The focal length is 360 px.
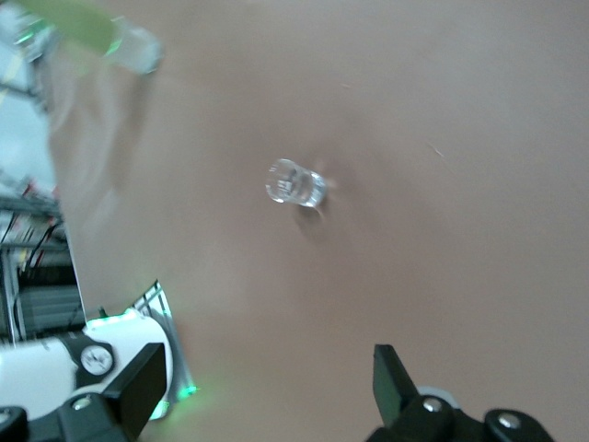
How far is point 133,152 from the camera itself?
0.71m

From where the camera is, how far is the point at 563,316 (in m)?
0.30

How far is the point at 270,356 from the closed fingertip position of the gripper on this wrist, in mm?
327

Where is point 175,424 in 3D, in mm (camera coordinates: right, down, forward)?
(-193, 320, 561)

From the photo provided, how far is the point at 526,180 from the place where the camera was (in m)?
0.32

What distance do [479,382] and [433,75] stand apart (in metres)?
0.31

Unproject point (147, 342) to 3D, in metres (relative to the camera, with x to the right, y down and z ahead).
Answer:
(-0.238, 0.191, 0.566)

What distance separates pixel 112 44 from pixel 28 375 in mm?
533

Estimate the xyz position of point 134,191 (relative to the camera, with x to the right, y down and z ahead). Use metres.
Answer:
(-0.318, -0.060, 0.697)

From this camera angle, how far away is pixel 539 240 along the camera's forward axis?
0.31 meters

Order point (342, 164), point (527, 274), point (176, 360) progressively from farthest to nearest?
point (176, 360), point (342, 164), point (527, 274)

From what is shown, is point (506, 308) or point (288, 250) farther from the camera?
point (288, 250)

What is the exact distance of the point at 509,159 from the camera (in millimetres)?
331

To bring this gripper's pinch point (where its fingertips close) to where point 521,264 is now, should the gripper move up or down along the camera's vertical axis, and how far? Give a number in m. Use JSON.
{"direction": "up", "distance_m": 0.022}

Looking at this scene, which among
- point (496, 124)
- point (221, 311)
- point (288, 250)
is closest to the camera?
point (496, 124)

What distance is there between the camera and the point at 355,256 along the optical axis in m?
0.41

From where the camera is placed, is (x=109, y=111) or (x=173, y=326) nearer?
(x=173, y=326)

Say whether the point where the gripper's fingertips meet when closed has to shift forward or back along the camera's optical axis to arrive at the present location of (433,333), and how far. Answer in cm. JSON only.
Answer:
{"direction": "forward", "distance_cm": 19.0}

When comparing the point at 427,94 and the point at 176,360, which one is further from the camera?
the point at 176,360

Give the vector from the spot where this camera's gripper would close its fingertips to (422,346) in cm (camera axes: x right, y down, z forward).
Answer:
(13.8, 6.6, 19.5)

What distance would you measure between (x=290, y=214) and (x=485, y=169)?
23.5cm

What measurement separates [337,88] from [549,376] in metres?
0.37

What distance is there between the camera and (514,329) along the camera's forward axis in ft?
1.03

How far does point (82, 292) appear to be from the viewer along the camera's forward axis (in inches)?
30.60

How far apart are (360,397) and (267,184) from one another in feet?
0.96

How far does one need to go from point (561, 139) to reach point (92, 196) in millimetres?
844

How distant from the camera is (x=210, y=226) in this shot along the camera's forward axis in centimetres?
56.0
